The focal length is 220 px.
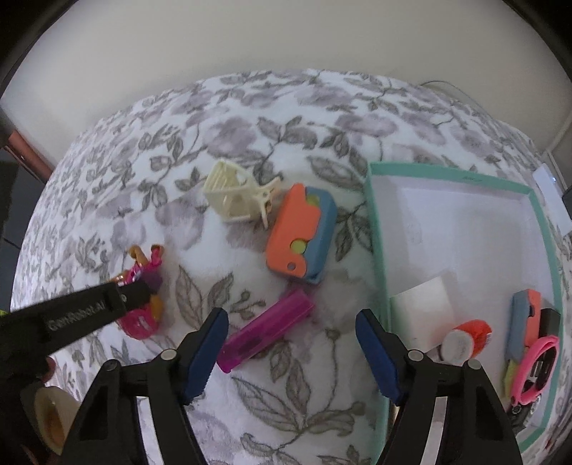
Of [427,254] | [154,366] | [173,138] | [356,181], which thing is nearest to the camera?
[154,366]

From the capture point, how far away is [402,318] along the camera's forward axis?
11.6 cm

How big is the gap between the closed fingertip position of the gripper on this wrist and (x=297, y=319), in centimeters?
1.7

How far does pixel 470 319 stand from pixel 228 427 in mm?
210

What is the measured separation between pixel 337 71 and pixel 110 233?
0.40 m

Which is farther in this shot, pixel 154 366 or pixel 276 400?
pixel 276 400

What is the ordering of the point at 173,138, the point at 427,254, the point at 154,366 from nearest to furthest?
the point at 154,366
the point at 427,254
the point at 173,138

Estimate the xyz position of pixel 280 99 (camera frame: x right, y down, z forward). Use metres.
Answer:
(-0.012, -0.200, 0.239)

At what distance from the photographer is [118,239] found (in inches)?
7.67

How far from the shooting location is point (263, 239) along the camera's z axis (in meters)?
0.17

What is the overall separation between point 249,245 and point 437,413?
0.21 meters

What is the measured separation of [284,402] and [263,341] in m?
0.05

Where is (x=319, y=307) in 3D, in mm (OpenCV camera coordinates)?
(21, 39, 151)

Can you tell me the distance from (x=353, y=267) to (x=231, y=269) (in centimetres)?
9.4

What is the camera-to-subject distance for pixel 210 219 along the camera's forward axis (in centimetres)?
18.6

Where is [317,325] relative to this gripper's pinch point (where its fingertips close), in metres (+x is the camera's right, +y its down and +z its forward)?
(0.018, 0.015, 0.018)

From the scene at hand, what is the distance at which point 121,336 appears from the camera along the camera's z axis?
0.516 ft

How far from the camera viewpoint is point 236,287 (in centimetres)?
16.3

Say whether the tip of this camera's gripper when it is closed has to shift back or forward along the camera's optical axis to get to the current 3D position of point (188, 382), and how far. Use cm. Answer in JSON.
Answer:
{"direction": "back", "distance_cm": 7.0}

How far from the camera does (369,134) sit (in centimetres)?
20.0

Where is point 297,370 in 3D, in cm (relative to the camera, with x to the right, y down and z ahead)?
(0.5, 8.3, 13.8)

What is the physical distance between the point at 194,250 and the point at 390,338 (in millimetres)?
163

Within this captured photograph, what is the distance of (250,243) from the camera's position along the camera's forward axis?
174 mm

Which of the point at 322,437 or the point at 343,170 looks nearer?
the point at 322,437

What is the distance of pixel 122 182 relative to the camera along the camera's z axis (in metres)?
0.23

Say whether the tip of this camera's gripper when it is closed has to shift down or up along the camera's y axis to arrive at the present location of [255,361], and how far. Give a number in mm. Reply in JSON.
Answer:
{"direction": "down", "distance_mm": 42}

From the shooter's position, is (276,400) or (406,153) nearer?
(276,400)
